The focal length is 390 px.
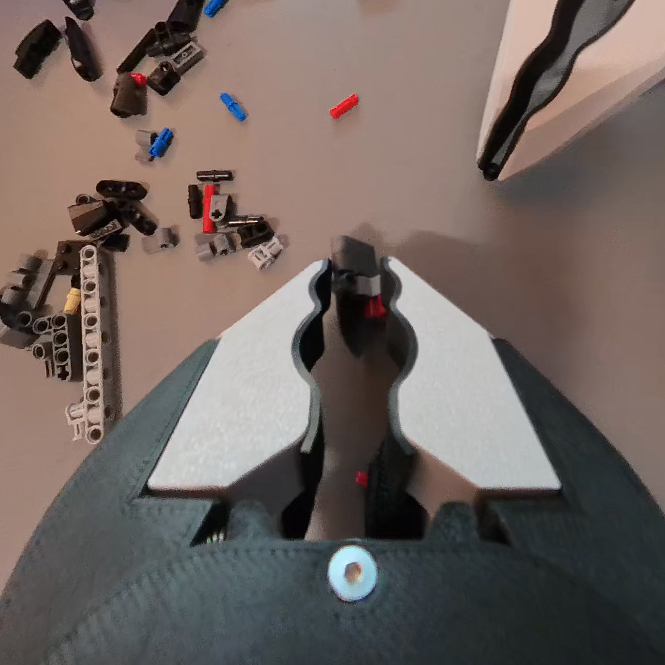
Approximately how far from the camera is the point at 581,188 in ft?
0.55

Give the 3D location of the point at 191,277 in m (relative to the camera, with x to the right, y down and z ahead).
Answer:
(-0.064, -0.026, 0.183)

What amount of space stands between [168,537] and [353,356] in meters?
0.12

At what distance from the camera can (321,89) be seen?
7.49 inches

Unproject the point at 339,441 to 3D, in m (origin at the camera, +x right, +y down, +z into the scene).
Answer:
(0.004, 0.044, 0.165)

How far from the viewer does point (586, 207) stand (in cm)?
16.6

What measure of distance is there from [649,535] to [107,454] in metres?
0.09

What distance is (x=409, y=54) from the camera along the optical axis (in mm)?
187

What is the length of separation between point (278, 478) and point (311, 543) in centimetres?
1.8

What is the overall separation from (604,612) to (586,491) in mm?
19

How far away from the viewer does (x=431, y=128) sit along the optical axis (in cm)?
18.0

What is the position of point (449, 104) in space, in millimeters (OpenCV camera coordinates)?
(58, -113, 181)

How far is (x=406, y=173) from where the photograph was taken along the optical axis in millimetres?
178

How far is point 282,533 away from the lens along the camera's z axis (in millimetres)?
162

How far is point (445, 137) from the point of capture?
17.9 cm

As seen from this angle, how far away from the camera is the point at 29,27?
216 millimetres
